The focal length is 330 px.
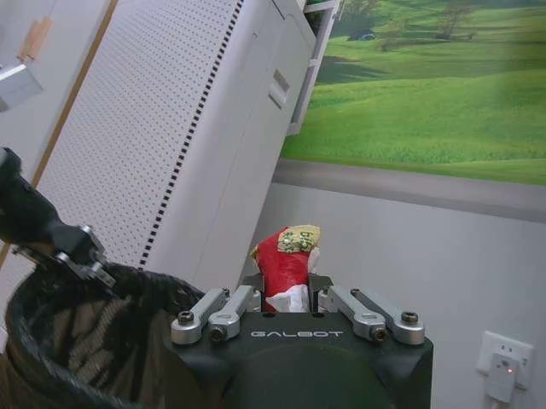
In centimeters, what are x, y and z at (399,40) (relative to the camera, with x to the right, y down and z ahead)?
(40.5, -51.5, 101.8)

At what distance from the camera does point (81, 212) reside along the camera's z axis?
0.751 metres

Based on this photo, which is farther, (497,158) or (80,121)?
(80,121)

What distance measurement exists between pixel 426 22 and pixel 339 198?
59.2 cm

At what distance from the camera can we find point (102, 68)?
0.909 metres

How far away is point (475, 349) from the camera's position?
706 millimetres

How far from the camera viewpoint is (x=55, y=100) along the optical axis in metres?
0.967

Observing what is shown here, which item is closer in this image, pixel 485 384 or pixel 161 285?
pixel 161 285

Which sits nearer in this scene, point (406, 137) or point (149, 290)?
point (149, 290)

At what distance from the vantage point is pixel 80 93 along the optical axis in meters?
0.936

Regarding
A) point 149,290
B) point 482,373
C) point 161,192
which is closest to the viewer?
point 149,290

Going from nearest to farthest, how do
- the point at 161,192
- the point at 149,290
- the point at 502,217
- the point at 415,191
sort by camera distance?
the point at 149,290 → the point at 161,192 → the point at 502,217 → the point at 415,191

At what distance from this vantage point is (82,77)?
3.154ft

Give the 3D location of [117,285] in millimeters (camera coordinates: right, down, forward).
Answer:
(-166, 87, 366)

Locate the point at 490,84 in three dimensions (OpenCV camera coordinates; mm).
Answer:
(569, -315, 846)

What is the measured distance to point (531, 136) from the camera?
76.7cm

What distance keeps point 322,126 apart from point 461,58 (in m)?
0.418

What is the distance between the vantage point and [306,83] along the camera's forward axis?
3.802ft

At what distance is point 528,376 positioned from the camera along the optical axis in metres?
0.650

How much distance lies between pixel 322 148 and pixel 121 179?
0.603 meters

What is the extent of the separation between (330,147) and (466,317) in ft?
1.900

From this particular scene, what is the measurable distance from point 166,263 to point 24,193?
36.8 centimetres

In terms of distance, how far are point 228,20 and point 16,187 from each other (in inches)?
22.52
